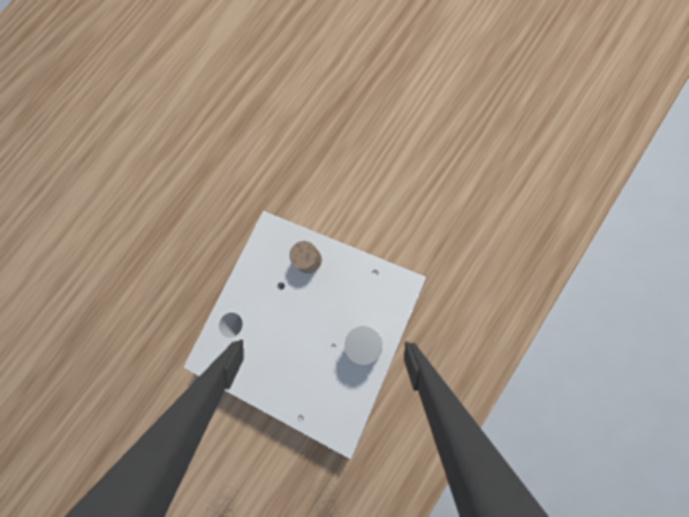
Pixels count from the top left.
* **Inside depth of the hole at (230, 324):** 0.028 metres
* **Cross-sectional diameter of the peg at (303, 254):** 0.023 metres
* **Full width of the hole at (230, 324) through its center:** 0.021 metres
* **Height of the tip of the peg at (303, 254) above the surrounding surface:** 0.020 metres
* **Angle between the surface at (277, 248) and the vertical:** 90 degrees
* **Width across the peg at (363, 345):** 0.026 metres
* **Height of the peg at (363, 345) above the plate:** 0.027 metres
